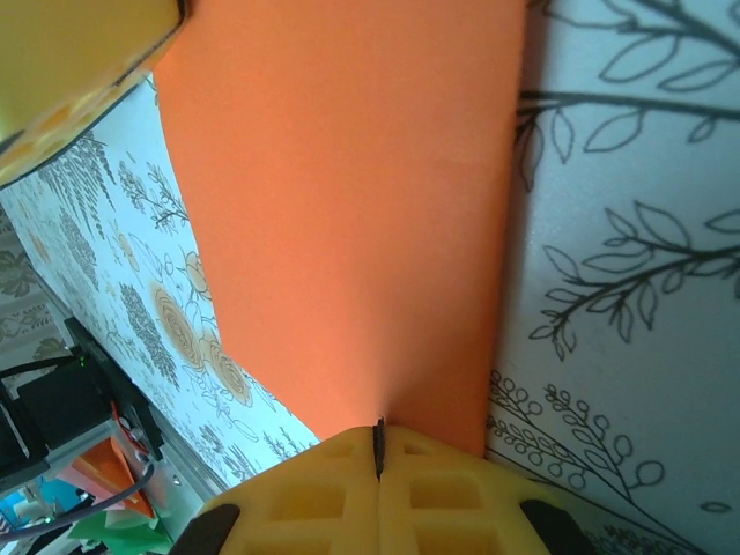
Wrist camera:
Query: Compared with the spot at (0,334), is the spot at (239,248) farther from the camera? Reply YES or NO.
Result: NO
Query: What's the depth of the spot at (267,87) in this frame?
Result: 3.0 inches
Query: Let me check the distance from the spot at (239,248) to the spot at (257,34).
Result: 2.1 inches
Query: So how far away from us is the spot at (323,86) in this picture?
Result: 2.7 inches
